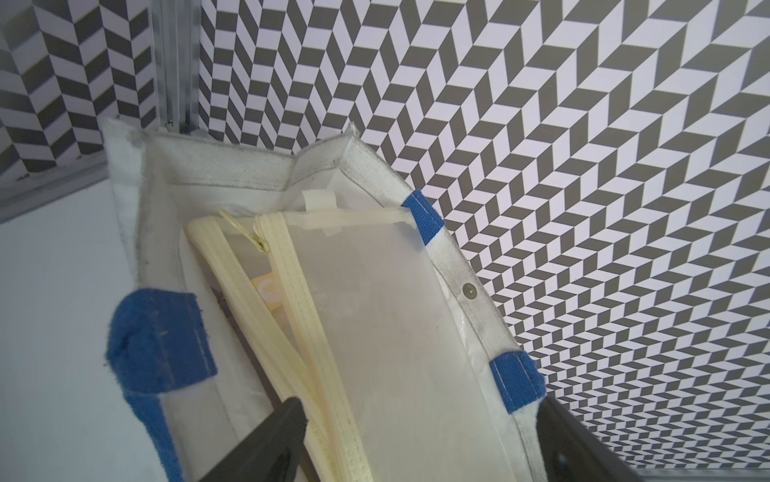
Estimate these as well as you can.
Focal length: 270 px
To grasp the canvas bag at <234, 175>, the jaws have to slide left.
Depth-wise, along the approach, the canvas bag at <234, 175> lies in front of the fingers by ten centimetres.
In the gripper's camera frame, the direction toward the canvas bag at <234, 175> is up.
